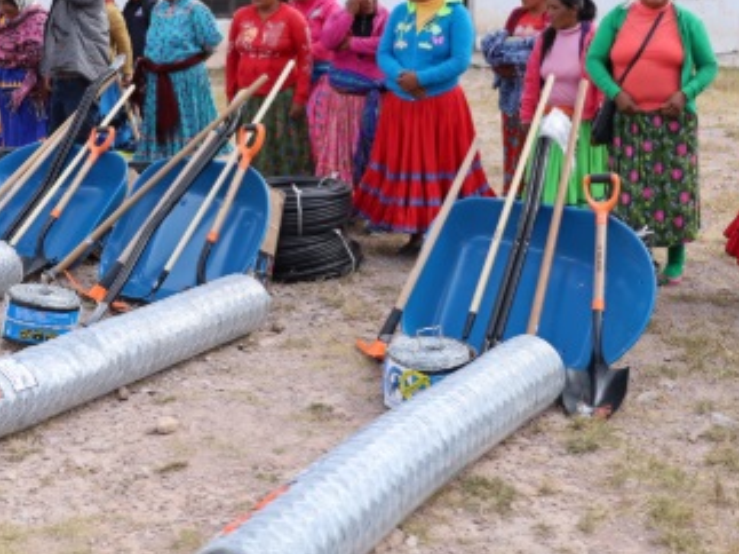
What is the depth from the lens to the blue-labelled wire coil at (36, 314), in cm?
496.1
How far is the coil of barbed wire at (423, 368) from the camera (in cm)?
432.8
